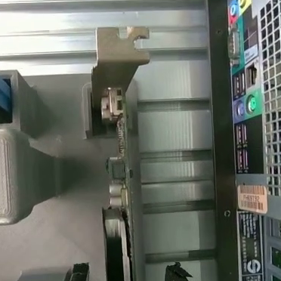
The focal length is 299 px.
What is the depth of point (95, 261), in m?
0.231
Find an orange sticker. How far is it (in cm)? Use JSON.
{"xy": [253, 201], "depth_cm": 19.5}
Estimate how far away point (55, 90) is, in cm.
22.7
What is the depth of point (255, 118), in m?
0.188
